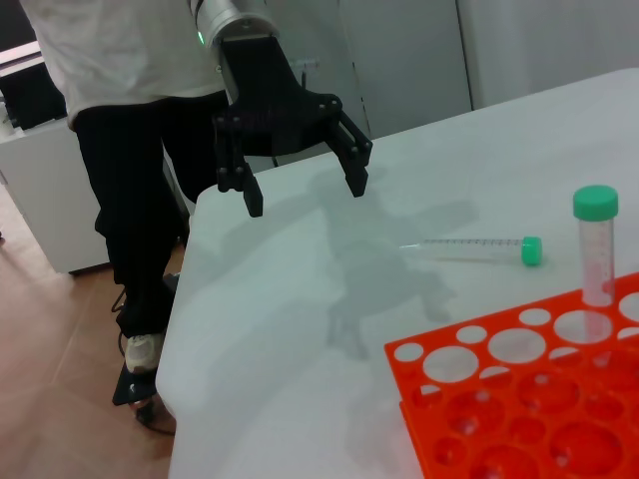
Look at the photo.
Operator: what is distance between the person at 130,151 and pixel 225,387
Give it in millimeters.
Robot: 987 mm
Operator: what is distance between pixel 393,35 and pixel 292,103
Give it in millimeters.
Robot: 1692 mm
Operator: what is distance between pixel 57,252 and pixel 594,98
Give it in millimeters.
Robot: 2383 mm
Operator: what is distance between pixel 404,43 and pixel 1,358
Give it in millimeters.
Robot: 1846 mm
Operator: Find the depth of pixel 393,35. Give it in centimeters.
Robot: 201 cm
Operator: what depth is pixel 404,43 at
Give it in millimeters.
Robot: 2018 mm
